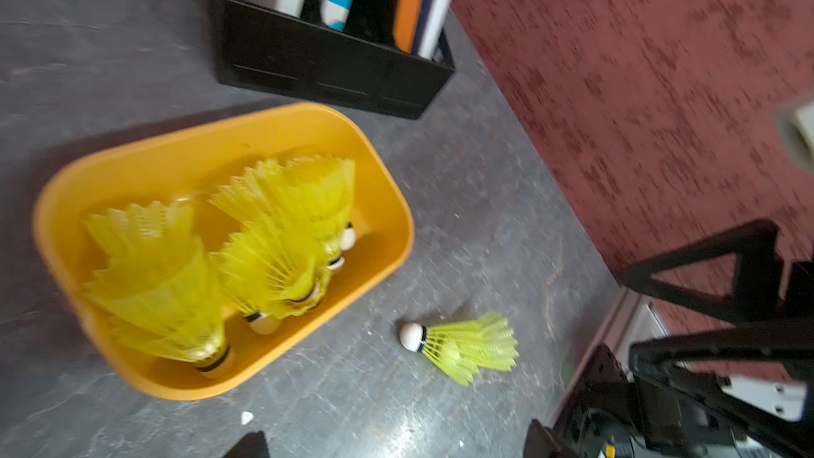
<question>Would a person carrying the orange-yellow plastic storage box at (173, 167) over to the shuttlecock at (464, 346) have to move it toward the right or the left side of the photo?</question>
<answer>Right.</answer>
<question>In image coordinates, must the shuttlecock move up or down to reach the orange-yellow plastic storage box at (173, 167)?</question>
<answer>Up.</answer>
